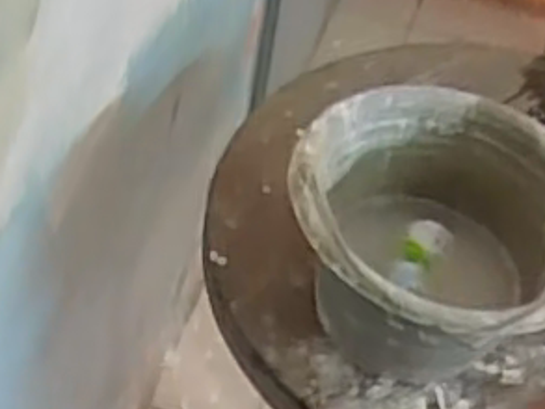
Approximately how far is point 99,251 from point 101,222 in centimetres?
5.9

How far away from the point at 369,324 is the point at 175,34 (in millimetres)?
689

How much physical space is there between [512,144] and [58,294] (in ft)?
1.923

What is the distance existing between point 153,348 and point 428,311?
114.2 centimetres

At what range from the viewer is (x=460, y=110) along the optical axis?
98.4 cm

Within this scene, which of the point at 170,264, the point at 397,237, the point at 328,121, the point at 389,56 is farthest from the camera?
the point at 170,264

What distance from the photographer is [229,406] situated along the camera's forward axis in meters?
1.805

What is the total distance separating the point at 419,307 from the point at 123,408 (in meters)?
1.038

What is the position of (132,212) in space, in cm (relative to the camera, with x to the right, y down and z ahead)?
(-21.6, 1.2, 165.5)

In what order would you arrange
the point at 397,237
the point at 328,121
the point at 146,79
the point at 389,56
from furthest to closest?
the point at 146,79, the point at 389,56, the point at 397,237, the point at 328,121

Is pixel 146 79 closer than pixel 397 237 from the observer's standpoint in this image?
No

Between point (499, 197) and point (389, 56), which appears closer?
point (499, 197)

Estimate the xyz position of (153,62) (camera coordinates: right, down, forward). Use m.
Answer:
(-0.162, -0.193, 1.471)

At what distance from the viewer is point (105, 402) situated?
5.470 ft

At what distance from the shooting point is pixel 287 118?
1186 mm

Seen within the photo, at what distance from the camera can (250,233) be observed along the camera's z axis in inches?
41.92

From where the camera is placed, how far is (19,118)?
33.62 inches

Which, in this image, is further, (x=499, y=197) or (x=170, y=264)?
(x=170, y=264)

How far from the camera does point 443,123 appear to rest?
3.258 ft

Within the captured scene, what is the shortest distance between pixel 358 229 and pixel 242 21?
67.3cm

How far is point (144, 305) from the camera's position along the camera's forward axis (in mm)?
1806

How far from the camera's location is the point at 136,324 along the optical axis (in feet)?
5.946

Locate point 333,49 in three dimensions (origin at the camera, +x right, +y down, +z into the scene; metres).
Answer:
(0.157, -0.409, 2.948)
